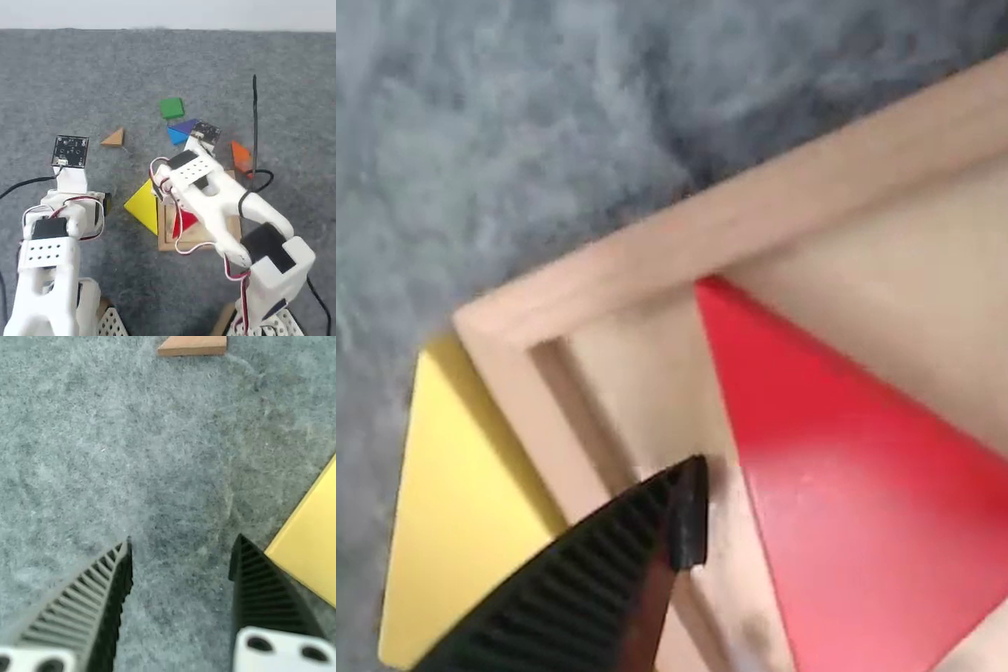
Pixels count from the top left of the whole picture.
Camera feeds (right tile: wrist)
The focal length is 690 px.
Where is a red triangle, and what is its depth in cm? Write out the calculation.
Position in the image: (862, 491)
Endpoints: (755, 514), (989, 451)
Size in the image = √((989 − 755)² + (514 − 451)²) = 242 px
True size ≈ 3.9 cm
Depth = focal length × true size ÷ size in the image = 690 × 3.9 ÷ 242 = 11.1 cm
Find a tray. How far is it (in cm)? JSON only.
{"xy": [862, 171], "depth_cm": 9.3}
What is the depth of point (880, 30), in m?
0.092
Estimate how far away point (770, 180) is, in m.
0.093
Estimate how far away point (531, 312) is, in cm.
10.3
